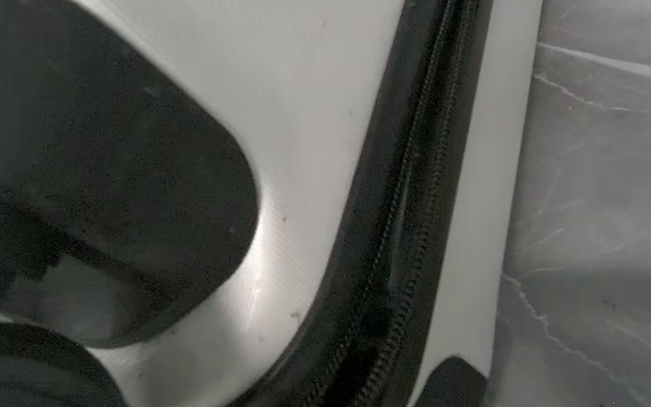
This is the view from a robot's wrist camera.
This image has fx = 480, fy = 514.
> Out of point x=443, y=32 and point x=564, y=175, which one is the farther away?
Point x=564, y=175 is more distant.
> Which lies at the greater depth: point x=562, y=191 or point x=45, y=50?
Point x=562, y=191 is the more distant one.
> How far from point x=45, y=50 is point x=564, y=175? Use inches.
~8.4 inches
